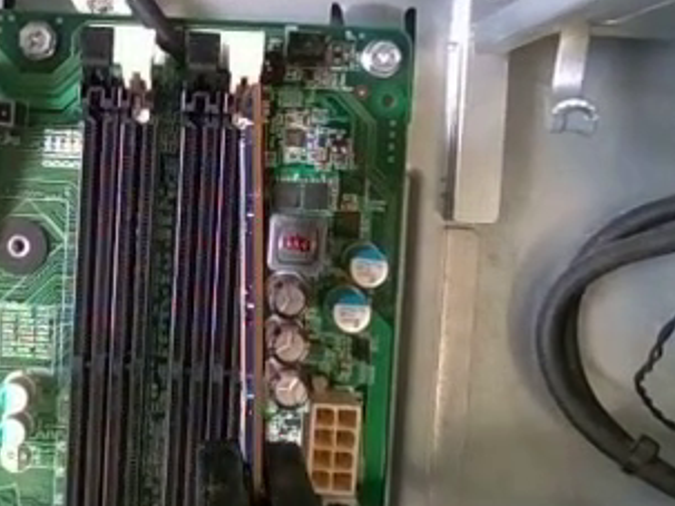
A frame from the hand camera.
Determine the additional camera distance of the spot at pixel (673, 315) over the spot at pixel (145, 63). (in cm) Answer: 5.2 cm
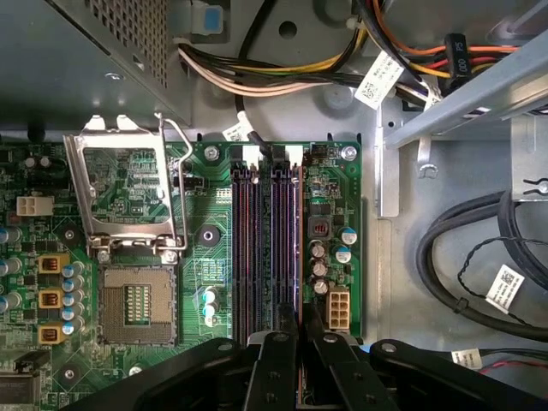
Determine the additional camera distance of the spot at pixel (409, 73) over the spot at pixel (123, 87). (in cm) Answer: 2.4 cm
